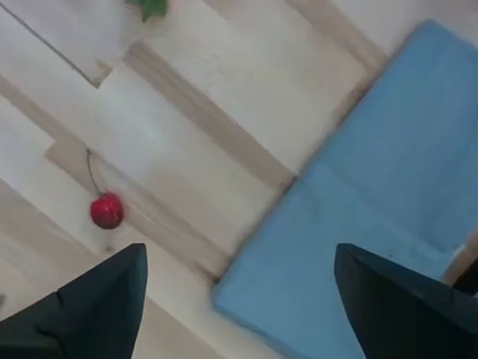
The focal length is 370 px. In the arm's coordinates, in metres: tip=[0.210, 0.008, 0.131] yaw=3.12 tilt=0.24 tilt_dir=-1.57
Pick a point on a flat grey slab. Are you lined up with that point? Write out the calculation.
Flat grey slab: pixel (409, 209)
Spot straight below the gripper: (232, 198)
Gap right in the image ≈ 0.120 m
Gap up in the image ≈ -0.007 m
Image right, in the arm's axes = (cos(yaw), sin(yaw)) = (cos(3.12), sin(3.12)) = (-1.000, 0.022)
Image up, in the arm's axes = (-sin(yaw), cos(yaw)) = (-0.022, -1.000)
Move = gap right * image right + gap up * image up = 0.120 * (-1.000, 0.022) + (-0.007) * (-0.022, -1.000) = (-0.120, 0.010) m
Target = tip + move = (0.210, 0.008) + (-0.120, 0.010) = (0.090, 0.018) m
Distance to move = sqrt((-0.120)^2 + 0.010^2) = 0.120 m
Lined up (within 0.02 m)? 0.120 >= 0.02, so no
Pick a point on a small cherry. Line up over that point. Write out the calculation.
Small cherry: pixel (107, 209)
Spot straight below the gripper: (232, 198)
Gap right in the image ≈ -0.080 m
Gap up in the image ≈ -0.005 m
Image right, in the arm's axes = (cos(yaw), sin(yaw)) = (cos(3.12), sin(3.12)) = (-1.000, 0.022)
Image up, in the arm's axes = (-sin(yaw), cos(yaw)) = (-0.022, -1.000)
Move = gap right * image right + gap up * image up = -0.080 * (-1.000, 0.022) + (-0.005) * (-0.022, -1.000) = (0.080, 0.003) m
Target = tip + move = (0.210, 0.008) + (0.080, 0.003) = (0.290, 0.011) m
Distance to move = sqrt(0.080^2 + 0.003^2) = 0.080 m
Already lined up (within 0.02 m)? 0.080 >= 0.02, so no
